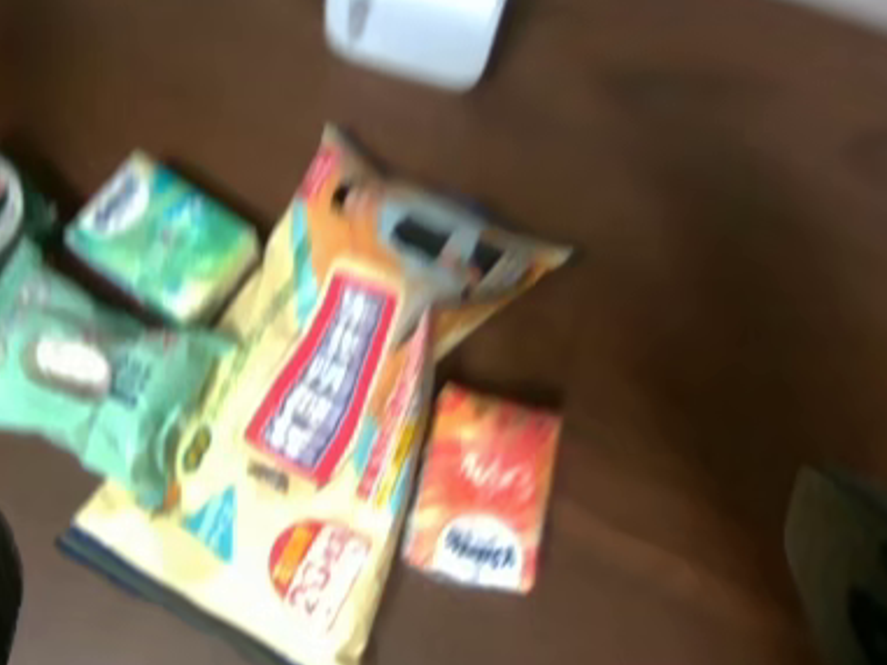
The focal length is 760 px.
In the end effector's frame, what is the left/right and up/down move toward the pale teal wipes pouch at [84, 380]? Left by 12.2cm, down by 9.8cm.
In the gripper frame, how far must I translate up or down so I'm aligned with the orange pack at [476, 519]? Down by 14.7cm.
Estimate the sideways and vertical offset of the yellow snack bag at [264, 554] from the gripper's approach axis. Left by 4.6cm, down by 14.9cm.
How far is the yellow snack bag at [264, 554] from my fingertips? 21.6cm.
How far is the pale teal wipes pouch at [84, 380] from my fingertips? 24.7cm.
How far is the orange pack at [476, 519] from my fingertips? 22.5cm.
